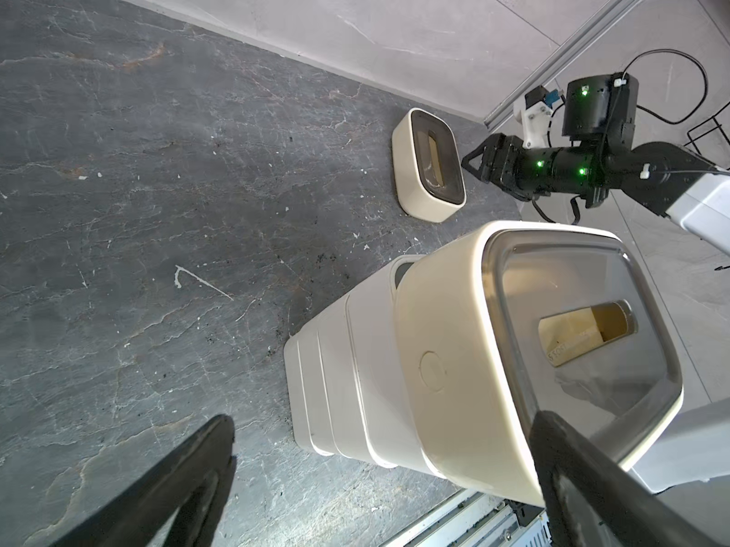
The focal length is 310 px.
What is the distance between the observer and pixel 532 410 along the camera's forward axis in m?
0.12

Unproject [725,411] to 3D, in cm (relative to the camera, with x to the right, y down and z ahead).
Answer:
(38.5, 13.8, 30.7)

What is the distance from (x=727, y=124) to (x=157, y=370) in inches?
36.65

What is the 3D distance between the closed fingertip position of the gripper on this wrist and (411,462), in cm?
10.0

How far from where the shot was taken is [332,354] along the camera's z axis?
0.845 ft

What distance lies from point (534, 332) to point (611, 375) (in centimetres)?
6.2

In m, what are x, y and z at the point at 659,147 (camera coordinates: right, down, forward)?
(0.301, -0.120, 0.289)

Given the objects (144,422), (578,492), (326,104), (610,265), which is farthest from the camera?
(326,104)

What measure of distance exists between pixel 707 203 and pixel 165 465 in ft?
1.43

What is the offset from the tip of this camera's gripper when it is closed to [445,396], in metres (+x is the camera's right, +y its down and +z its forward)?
(0.031, 0.006, 0.044)

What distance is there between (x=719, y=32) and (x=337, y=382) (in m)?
0.85

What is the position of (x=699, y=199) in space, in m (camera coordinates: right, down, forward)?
(0.325, -0.067, 0.274)

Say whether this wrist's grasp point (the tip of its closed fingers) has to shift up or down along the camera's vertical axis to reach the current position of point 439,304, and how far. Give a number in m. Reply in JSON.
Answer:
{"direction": "up", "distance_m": 0.034}

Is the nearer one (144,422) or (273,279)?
(144,422)

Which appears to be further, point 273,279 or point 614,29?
point 614,29

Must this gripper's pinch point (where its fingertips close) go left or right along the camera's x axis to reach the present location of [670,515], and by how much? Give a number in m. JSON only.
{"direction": "right", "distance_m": 0.052}

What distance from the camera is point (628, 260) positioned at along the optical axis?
0.687 feet

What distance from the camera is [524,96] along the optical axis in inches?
17.15

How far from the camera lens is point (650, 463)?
367mm

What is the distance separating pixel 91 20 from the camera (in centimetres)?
39.8

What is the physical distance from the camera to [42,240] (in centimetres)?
31.0

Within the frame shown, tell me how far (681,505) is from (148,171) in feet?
3.48

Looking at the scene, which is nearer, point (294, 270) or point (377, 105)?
point (294, 270)

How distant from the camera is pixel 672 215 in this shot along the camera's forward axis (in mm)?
292

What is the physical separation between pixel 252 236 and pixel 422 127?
368mm

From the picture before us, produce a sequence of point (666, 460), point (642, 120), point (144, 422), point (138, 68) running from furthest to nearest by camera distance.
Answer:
point (642, 120), point (138, 68), point (666, 460), point (144, 422)

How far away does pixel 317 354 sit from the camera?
28.4 centimetres
